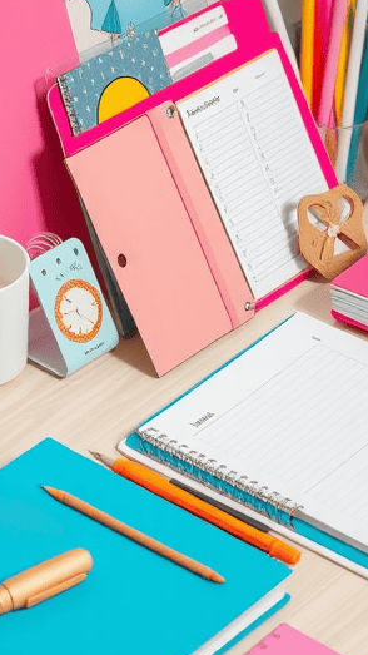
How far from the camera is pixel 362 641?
84 cm

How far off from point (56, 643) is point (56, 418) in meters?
0.23

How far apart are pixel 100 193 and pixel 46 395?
154mm

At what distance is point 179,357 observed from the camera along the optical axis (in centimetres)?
105

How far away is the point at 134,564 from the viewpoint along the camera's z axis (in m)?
0.86

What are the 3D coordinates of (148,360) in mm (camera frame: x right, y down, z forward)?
(-27, 25, 1066)

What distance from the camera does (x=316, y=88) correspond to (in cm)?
122

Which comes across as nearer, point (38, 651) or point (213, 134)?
point (38, 651)

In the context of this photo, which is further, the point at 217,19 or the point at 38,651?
the point at 217,19

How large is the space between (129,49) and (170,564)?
0.42 meters

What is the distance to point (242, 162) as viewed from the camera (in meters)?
1.12

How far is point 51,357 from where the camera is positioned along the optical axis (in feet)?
3.44

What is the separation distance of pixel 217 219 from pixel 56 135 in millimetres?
142

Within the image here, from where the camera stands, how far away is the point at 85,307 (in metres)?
1.04

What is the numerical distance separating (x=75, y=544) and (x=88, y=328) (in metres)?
0.22

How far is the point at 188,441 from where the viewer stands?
3.15 ft

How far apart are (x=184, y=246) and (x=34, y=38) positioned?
19cm

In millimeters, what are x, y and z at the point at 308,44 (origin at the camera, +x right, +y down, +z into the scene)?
(108, -246, 1196)

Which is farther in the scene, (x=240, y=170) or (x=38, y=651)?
(x=240, y=170)

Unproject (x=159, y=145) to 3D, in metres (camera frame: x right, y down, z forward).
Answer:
(-0.02, -0.14, 1.06)

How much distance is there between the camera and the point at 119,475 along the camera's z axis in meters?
0.93

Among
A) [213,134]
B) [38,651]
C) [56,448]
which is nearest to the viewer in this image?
[38,651]

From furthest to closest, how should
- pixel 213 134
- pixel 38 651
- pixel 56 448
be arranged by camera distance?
pixel 213 134 → pixel 56 448 → pixel 38 651
